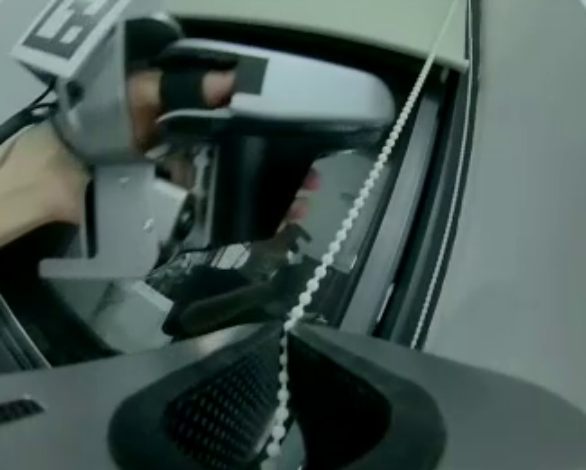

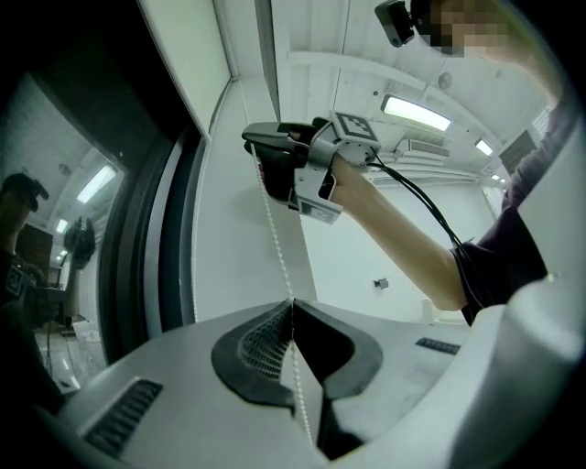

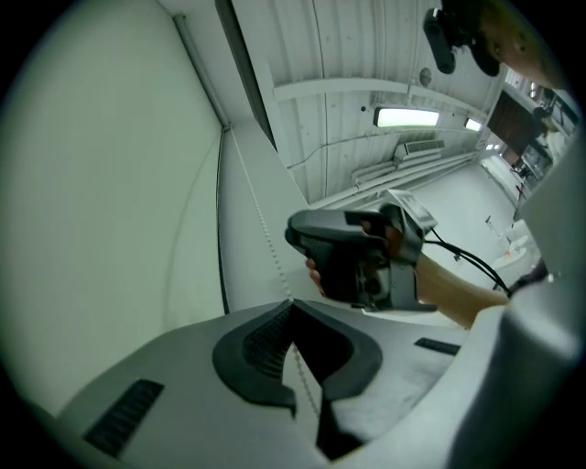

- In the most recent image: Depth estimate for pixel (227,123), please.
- 28.4 inches
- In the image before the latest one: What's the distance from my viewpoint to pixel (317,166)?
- 5.9 inches
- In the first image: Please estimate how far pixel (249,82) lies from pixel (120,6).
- 2.8 inches
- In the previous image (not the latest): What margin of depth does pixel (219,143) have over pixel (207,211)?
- 2.8 inches
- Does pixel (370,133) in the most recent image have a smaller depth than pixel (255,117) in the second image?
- no
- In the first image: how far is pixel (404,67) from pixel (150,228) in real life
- 19.5 inches
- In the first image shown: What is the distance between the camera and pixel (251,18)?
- 16.9 inches
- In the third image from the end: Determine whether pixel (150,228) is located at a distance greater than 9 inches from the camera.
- no
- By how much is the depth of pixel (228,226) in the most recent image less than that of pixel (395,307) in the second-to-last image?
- 46.9 inches
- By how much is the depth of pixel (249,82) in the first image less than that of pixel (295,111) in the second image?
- 48.4 inches
